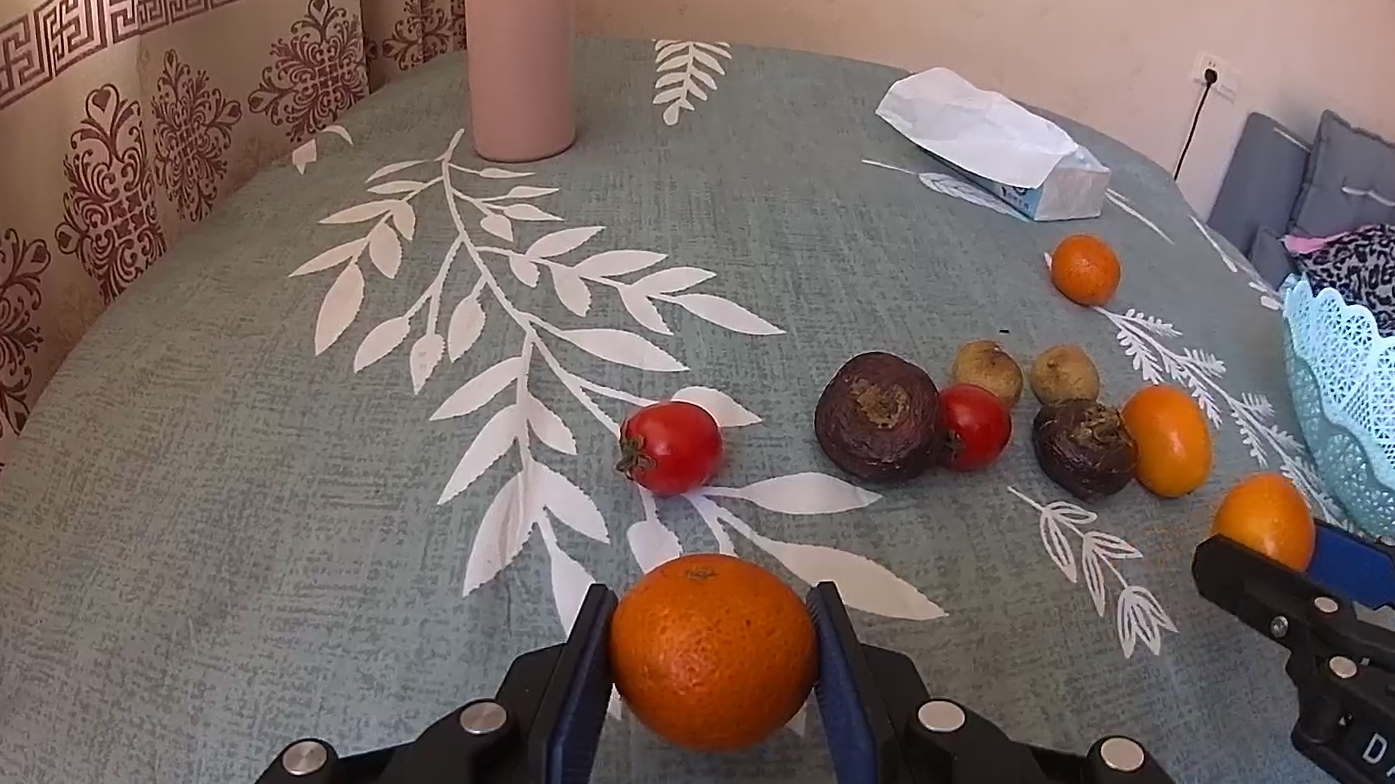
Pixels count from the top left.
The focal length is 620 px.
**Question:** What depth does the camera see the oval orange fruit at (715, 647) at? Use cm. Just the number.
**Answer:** 9.7

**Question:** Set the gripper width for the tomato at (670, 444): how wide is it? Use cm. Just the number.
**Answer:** 2.8

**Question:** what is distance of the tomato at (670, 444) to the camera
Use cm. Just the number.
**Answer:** 16.3

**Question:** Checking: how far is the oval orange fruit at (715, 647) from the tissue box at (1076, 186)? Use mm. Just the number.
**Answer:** 395

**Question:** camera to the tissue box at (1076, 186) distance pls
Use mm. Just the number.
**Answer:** 334

